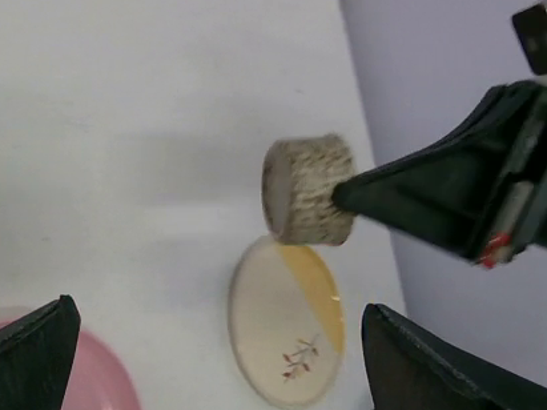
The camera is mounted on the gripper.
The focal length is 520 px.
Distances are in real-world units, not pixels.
1. Between pixel (52, 381) and pixel (167, 389), how far is it? Answer in a sentence.
The distance is about 38.1 cm.
2. Depth estimate for pixel (489, 228), please. Tell me briefly.
Depth: 28.6 cm.
3. For the log: distance between pixel (385, 85) and pixel (159, 282)? Tell me briefly.
Looks like 60.1 cm.
4. How far is pixel (310, 143) from me, looking through this camera? Answer in a sentence.
The camera is 32.7 cm from pixel (310, 143).
5. depth of pixel (312, 356)
Tell me briefly.
About 64.4 cm from the camera.
6. From where this photo was taken, how far away is pixel (167, 389)? Tell me briefly.
Approximately 47.7 cm.
7. In three-dimensional space, how far apart are pixel (312, 356) and pixel (310, 143)? Tell me briefly.
Around 39.1 cm.
8. Say the depth of pixel (159, 282). Answer in a sentence.
It's roughly 50.1 cm from the lens.
